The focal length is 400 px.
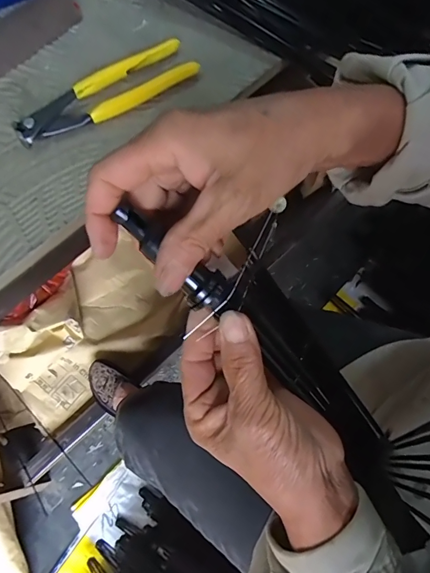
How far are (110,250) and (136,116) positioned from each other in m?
0.20

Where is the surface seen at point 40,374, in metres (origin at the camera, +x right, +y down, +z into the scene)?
(-0.398, 0.201, 0.918)

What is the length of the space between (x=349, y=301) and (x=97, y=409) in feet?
2.32

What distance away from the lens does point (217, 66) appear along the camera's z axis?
1.231 ft

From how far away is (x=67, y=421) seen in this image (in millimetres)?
956

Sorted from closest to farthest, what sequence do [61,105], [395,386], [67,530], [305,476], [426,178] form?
[305,476]
[426,178]
[61,105]
[395,386]
[67,530]

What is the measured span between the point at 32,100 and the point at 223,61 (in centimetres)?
17.9

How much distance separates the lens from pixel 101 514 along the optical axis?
96.0cm

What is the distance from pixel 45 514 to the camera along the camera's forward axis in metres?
0.93

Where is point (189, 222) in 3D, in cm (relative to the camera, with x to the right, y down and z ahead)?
(-1.2, -2.9, 18.5)

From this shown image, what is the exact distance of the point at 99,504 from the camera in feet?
3.18

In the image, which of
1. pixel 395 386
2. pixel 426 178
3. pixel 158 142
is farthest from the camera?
pixel 395 386

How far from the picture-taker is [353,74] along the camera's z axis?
234 mm

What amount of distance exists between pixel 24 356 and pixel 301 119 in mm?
879

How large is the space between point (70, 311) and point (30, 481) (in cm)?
37.3

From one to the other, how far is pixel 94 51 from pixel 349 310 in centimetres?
89.7

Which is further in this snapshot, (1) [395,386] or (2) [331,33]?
(1) [395,386]

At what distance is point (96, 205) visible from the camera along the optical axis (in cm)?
19.5

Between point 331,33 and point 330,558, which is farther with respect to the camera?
point 331,33

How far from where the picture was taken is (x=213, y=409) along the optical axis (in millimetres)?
225

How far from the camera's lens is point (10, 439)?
3.359ft

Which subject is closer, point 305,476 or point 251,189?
point 251,189

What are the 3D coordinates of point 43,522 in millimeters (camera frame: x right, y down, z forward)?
(-402, 554, 947)
